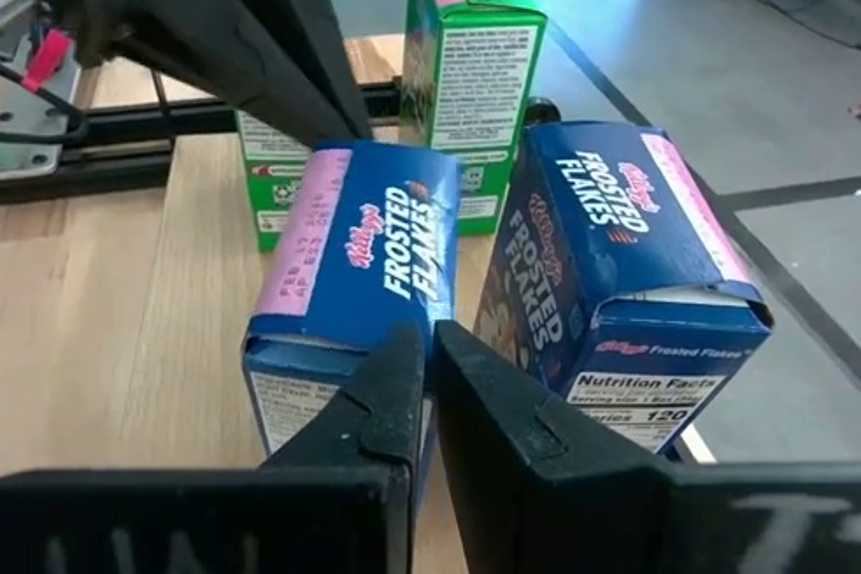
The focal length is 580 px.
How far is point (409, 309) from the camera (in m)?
0.116
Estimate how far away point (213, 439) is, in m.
0.225
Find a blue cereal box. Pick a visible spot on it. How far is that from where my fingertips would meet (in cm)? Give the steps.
Where the fingertips would meet: at (438, 352), depth ~ 10.9 cm
Blue cereal box: at (625, 313), depth ~ 12.2 cm
Forward = object depth - fingertip depth = 12.2 - 10.9 = 1.3 cm
Right of the fingertips ~ 4.1 cm
Down from the fingertips ~ -0.6 cm
Straight-line distance = sqrt(forward**2 + right**2 + down**2) = sqrt(1.3**2 + 4.1**2 + (-0.6)**2) = 4.3 cm
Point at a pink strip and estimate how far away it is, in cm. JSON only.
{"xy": [286, 292], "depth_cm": 11.8}
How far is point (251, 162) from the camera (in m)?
0.248
